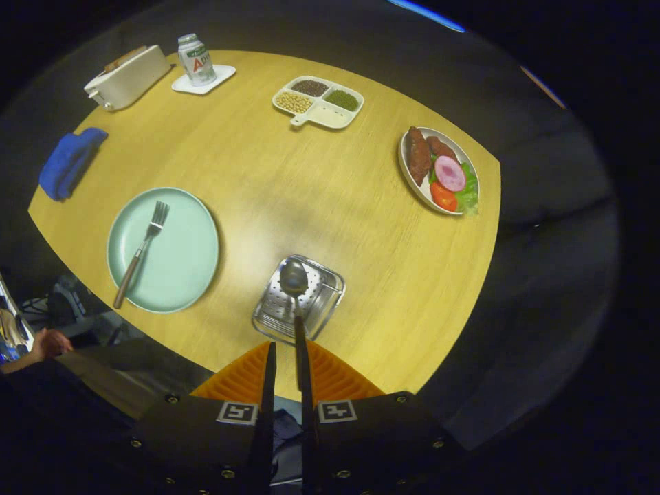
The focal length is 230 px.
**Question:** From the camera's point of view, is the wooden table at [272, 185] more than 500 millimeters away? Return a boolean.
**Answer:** false

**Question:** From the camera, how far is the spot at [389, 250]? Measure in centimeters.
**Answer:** Roughly 36.4 centimeters.

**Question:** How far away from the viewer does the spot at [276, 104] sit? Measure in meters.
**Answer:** The depth is 0.331 meters.

